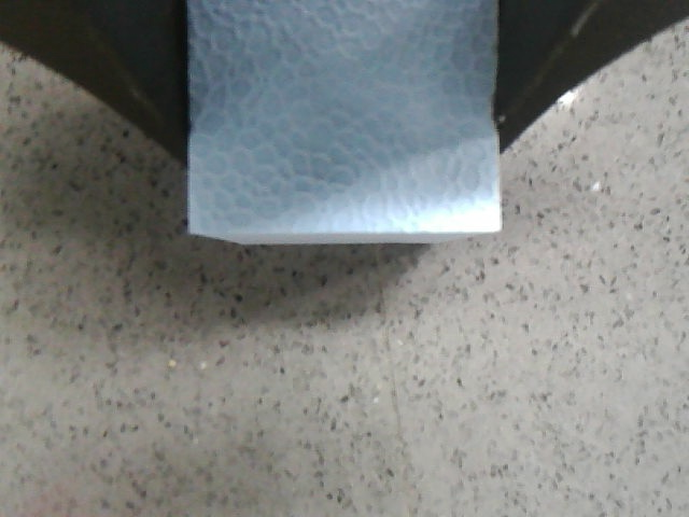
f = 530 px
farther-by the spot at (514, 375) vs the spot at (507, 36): 7.4 cm
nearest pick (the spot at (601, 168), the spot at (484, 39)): the spot at (484, 39)
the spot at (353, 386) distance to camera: 16.3 cm
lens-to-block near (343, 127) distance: 10.0 cm
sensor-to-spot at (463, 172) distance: 10.0 cm
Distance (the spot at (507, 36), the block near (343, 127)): 3.2 cm
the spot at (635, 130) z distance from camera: 16.7 cm
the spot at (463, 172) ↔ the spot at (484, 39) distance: 2.4 cm
